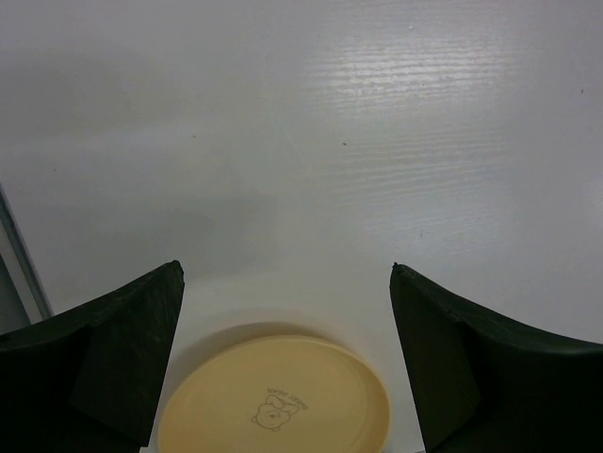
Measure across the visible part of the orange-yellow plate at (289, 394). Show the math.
True size ≈ 17.9 cm
Edges: (174, 394), (386, 394)
Size in the image = 386 - 174 = 212 px
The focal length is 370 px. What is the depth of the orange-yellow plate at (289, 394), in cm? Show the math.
Distance from the camera = focal length * true size / size in the image = 370 * 17.9 / 212 = 31.2 cm
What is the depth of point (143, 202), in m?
0.252
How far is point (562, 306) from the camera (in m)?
0.341
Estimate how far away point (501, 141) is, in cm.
27.6
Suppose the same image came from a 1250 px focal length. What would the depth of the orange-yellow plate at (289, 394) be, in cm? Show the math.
Distance from the camera = focal length * true size / size in the image = 1250 * 17.9 / 212 = 105.5 cm
